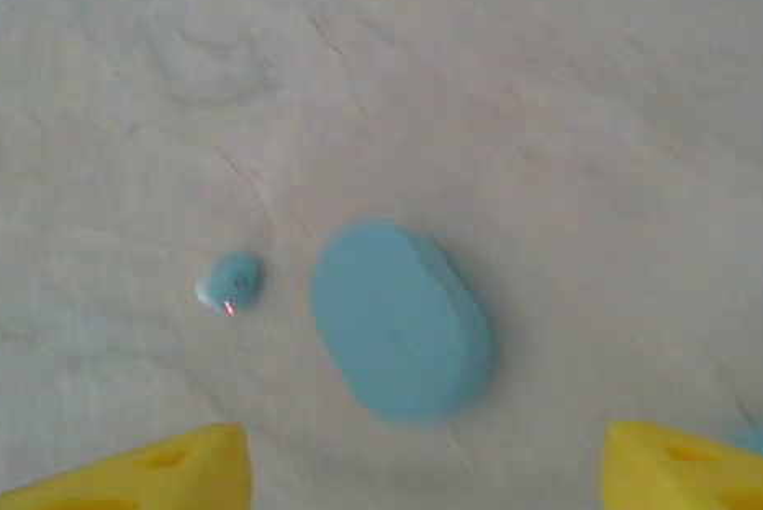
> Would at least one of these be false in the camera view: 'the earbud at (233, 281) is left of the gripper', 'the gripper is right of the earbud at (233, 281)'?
No
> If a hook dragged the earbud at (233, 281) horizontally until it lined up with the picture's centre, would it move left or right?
Right
